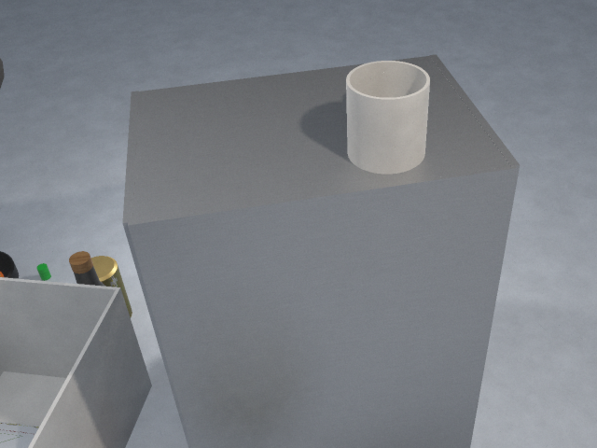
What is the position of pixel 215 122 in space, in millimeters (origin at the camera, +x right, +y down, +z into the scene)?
(-88, -108, 718)

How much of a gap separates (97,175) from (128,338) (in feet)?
2.238

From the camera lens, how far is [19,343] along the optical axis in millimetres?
1068

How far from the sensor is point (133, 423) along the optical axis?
1025mm

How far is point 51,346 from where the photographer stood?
3.473 ft

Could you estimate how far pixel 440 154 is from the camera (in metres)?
0.646

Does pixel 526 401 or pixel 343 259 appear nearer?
pixel 343 259

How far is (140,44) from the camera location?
6.980 ft

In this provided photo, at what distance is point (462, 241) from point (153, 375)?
634 millimetres

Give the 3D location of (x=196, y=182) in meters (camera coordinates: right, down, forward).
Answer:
(-0.096, -0.039, 0.634)

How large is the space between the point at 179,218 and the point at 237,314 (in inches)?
5.29

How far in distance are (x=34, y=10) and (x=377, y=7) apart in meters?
1.203

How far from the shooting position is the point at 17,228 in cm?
143.1

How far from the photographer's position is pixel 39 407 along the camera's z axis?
1065 millimetres

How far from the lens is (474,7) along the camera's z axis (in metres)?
2.217

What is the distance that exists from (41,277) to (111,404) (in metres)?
0.442

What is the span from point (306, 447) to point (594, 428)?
0.443 metres

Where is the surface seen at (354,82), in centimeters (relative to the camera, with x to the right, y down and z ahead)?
(5.3, -13.3, 62.9)

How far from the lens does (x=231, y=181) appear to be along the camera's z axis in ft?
2.072
